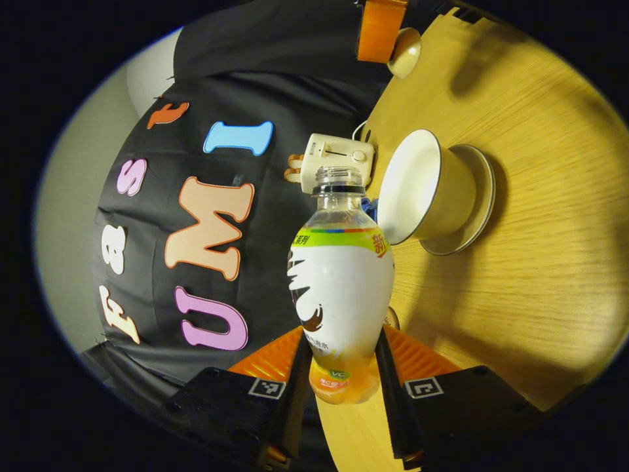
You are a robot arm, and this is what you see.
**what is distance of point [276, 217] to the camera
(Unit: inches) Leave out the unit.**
28.8

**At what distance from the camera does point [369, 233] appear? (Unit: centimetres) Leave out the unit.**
9.9

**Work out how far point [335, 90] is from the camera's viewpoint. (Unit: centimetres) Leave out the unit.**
76.3

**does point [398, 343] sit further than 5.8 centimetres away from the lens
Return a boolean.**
True

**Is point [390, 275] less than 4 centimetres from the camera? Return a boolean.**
False

